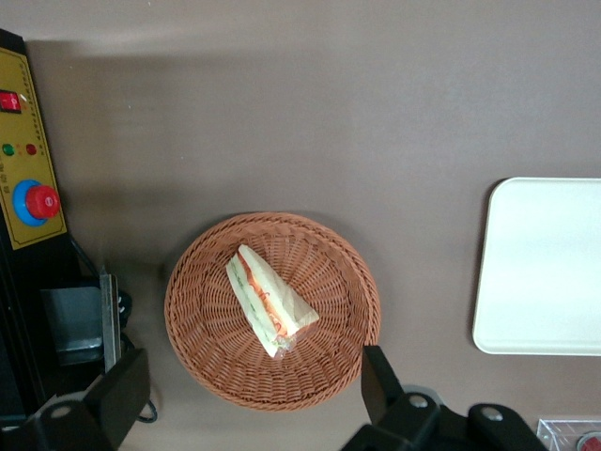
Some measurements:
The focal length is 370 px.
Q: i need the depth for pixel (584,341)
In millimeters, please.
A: Around 550 mm.
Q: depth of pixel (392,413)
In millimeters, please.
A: Roughly 101 mm from the viewpoint.
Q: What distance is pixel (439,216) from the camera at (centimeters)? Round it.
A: I'd estimate 51 cm.
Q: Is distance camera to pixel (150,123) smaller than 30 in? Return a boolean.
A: true
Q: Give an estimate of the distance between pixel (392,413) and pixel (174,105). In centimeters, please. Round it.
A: Roughly 49 cm in a straight line.
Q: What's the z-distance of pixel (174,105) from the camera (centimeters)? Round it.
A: 49 cm, roughly.
